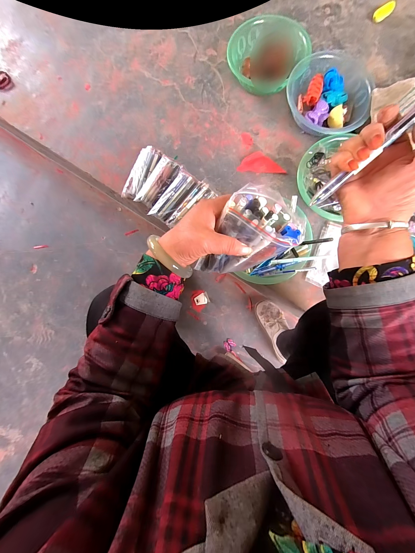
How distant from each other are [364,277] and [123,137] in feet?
2.61

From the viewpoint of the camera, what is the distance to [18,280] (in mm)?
833

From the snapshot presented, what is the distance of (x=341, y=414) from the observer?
23.4 centimetres

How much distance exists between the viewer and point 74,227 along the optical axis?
0.88 m

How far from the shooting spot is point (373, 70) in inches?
25.56

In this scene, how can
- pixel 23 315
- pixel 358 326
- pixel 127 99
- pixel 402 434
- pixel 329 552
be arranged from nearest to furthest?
pixel 329 552
pixel 402 434
pixel 358 326
pixel 127 99
pixel 23 315

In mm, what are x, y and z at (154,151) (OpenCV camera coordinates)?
(-160, -378, 621)

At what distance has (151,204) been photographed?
62.8cm

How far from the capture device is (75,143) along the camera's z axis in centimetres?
69.3

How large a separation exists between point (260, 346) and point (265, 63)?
935 millimetres

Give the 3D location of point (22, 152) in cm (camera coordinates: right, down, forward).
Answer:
(-78.6, -52.5, 87.2)

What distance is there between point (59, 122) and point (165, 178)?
18.18 inches

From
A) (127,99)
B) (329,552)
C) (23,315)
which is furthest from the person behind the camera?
(23,315)

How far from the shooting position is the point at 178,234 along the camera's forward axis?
0.24 meters

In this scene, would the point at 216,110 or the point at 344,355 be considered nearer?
the point at 344,355

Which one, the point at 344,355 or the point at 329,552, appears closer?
the point at 329,552

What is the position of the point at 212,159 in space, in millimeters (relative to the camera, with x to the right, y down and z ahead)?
(16, -370, 648)

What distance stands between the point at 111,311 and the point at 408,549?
0.984 feet

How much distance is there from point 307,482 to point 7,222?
121.9cm

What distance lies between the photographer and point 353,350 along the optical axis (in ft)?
0.88

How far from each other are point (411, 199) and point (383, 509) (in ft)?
0.90

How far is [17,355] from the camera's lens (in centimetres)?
82.0

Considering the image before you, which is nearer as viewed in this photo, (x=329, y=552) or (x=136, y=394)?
(x=329, y=552)
